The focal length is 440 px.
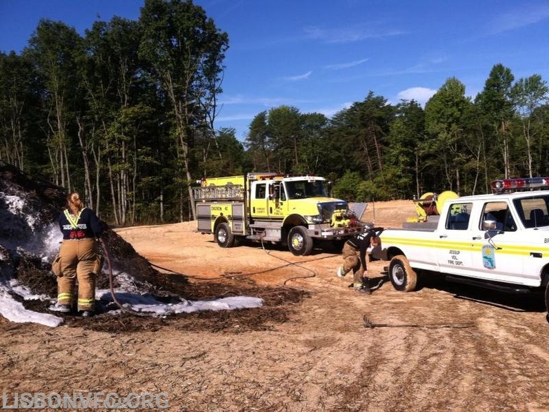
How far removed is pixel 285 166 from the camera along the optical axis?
68.2 meters

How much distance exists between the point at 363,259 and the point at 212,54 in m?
37.4

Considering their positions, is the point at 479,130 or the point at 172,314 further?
the point at 479,130

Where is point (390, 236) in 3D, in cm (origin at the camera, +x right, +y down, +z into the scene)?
(248, 65, 943)

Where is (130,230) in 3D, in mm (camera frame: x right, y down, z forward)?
(-8776, 1508, 26611)

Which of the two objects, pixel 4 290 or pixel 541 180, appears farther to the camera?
pixel 541 180

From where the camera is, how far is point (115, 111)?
44881 millimetres

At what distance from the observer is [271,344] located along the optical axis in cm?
565

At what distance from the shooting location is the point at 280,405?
393 centimetres

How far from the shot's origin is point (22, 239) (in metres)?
7.39

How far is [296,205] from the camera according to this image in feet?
50.6

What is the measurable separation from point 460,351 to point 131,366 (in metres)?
3.84

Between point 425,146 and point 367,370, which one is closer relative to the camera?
point 367,370

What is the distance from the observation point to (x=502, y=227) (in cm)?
710

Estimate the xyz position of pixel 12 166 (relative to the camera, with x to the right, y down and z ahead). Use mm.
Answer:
(-5327, -798, 8890)

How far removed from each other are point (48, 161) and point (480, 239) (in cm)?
6068

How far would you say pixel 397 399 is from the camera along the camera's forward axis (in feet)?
13.4

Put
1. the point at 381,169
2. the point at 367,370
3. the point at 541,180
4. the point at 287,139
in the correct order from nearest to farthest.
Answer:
1. the point at 367,370
2. the point at 541,180
3. the point at 381,169
4. the point at 287,139

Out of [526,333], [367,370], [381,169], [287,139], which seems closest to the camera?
[367,370]

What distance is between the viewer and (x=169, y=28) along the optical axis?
4164 cm

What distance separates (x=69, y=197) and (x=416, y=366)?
5.09 m

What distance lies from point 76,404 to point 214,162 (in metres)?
36.5

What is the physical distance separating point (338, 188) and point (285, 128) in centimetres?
1430
